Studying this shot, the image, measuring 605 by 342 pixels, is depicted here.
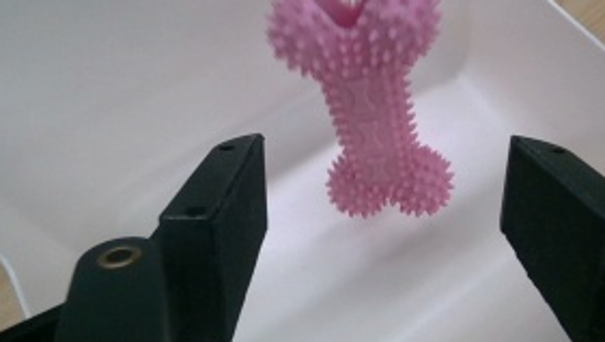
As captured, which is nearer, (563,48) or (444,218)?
(563,48)

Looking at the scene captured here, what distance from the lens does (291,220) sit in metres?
0.27

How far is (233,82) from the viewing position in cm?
25.5

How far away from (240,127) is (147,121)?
0.188ft

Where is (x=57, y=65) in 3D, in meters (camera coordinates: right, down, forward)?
(-0.095, -0.042, 0.188)

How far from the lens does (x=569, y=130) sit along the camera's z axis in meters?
0.24

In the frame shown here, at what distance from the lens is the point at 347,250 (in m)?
0.26

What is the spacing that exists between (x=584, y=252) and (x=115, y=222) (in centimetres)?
24.2

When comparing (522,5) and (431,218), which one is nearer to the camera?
(522,5)

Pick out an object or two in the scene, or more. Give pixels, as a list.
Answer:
- pink spiky bone toy [369, 89]

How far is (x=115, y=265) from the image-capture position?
0.07 meters

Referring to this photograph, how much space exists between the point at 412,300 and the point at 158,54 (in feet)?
0.57

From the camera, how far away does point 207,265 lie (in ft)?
0.24

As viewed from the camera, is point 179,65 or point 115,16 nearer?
point 115,16

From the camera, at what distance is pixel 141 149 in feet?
0.83

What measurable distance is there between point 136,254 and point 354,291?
0.639 feet

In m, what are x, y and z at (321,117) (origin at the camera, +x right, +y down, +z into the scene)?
(0.012, -0.033, 0.282)

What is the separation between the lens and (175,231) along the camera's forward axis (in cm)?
7.2
